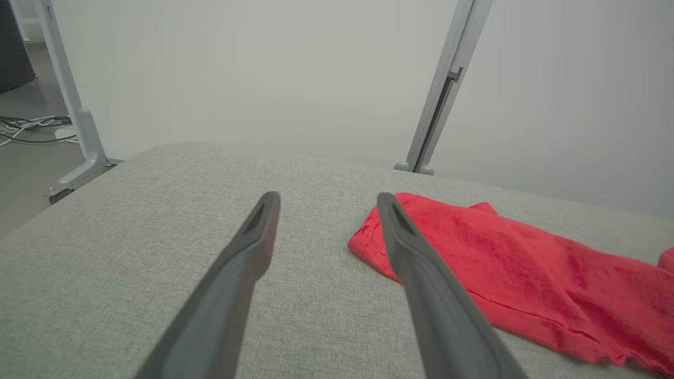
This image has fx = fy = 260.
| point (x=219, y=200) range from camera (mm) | 299 |
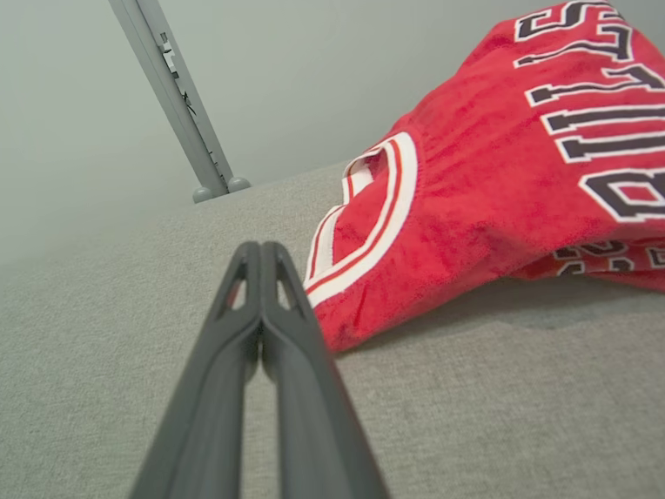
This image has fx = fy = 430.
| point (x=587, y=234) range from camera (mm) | 189 |
